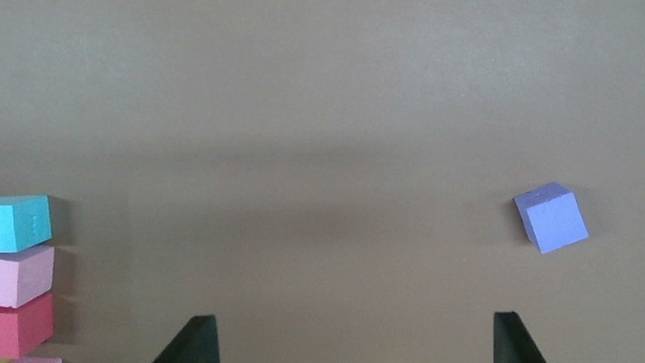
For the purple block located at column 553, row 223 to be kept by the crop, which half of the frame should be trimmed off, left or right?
Left.
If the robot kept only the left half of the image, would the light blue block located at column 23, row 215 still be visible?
Yes.
